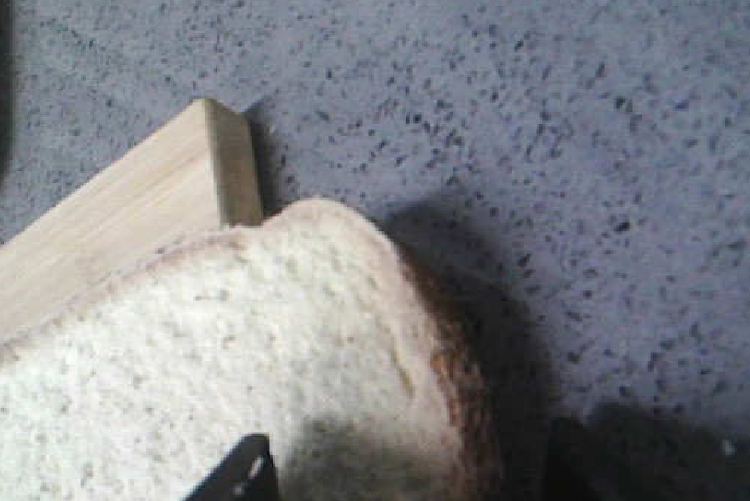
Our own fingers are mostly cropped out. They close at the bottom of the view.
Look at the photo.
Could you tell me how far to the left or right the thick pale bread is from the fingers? I'd say 24 mm to the left.
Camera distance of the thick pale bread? I'd estimate 136 mm.
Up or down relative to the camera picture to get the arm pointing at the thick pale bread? Needs to go up.
